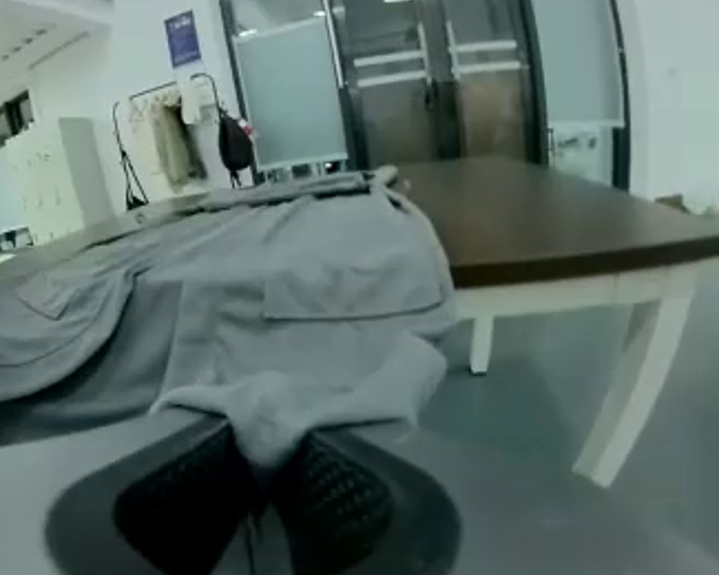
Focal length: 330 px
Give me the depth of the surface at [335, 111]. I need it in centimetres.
roughly 263 centimetres
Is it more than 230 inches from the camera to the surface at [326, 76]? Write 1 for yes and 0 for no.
0
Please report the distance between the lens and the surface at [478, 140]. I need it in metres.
roughly 2.70 metres
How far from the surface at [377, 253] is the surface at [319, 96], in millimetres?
roughly 2775 millimetres
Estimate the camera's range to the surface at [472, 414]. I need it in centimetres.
roughly 107 centimetres
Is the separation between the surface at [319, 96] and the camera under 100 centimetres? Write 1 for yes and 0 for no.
0
